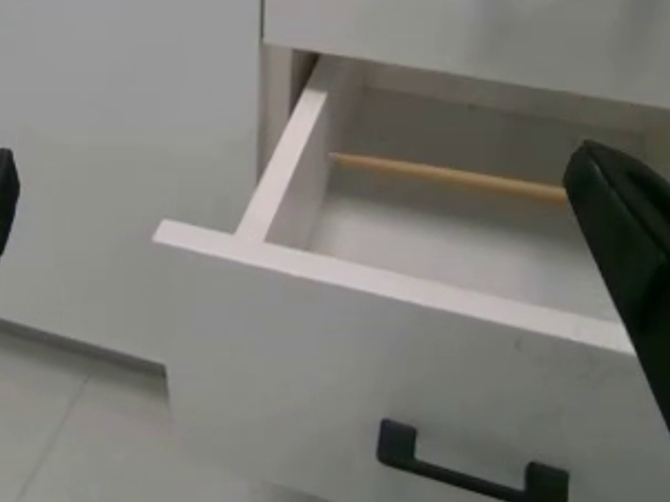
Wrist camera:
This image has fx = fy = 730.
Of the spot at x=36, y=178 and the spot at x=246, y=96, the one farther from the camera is the spot at x=36, y=178.
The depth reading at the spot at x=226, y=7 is 490mm.
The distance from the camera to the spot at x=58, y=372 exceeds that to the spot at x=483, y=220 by 203mm.
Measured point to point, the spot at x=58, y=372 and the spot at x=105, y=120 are 398mm apart.
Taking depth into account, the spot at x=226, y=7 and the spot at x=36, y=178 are 263mm apart.
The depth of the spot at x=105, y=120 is 574mm.
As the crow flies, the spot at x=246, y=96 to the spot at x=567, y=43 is 220mm.
